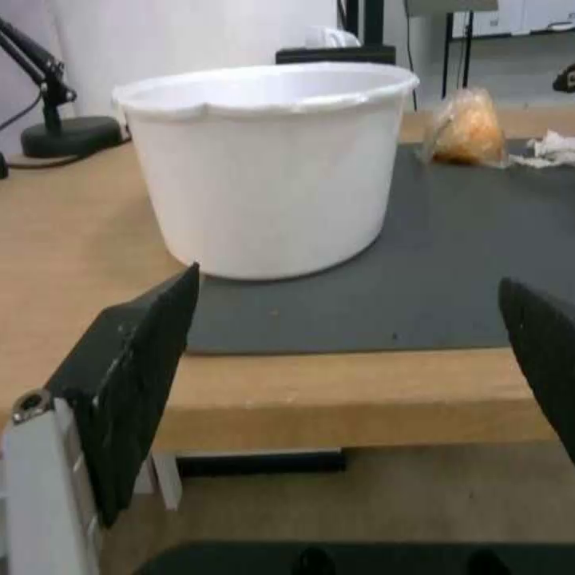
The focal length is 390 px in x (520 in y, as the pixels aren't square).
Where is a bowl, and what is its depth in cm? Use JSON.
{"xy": [270, 167], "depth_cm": 23.1}
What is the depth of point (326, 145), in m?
0.236
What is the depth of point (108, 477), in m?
0.080
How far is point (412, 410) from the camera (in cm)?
20.4
